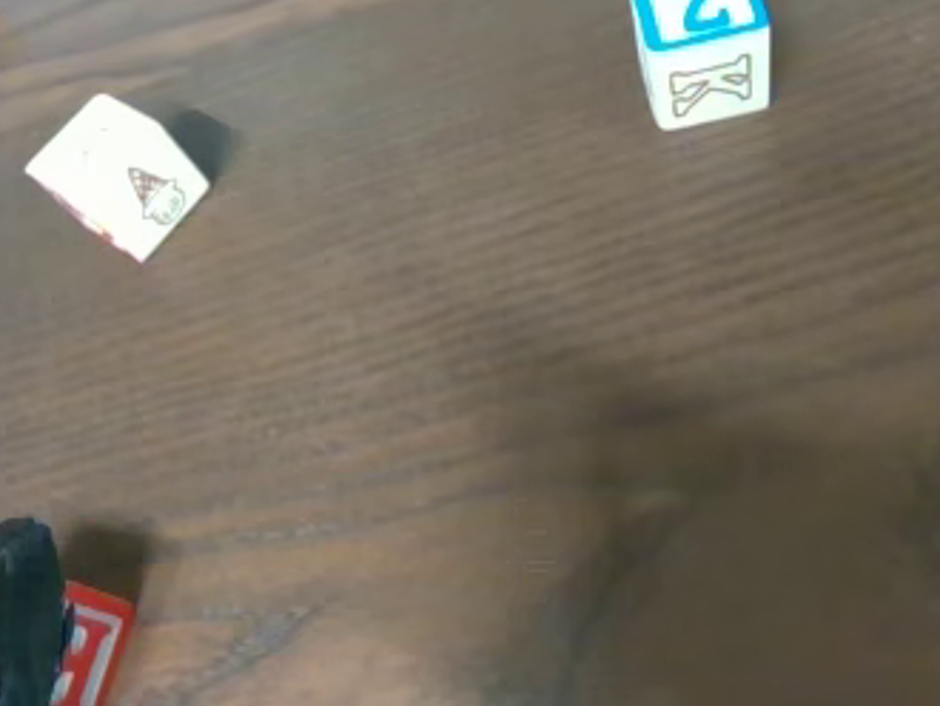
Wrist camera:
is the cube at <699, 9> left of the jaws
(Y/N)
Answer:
N
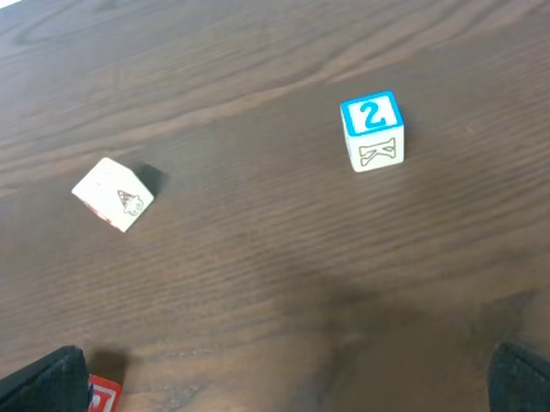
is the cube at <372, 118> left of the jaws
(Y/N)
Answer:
N
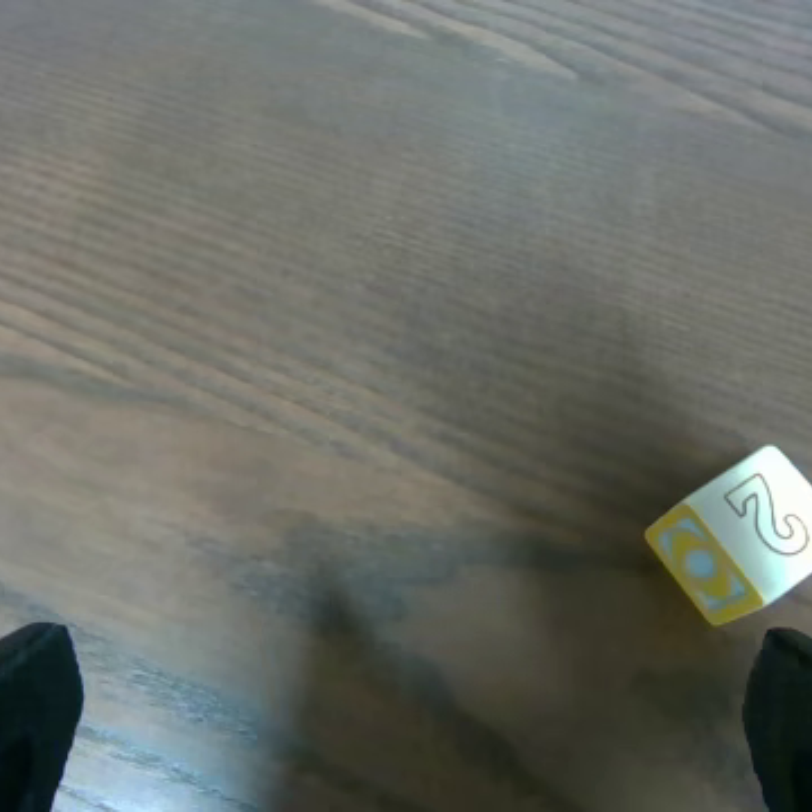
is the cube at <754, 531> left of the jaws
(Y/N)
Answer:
N
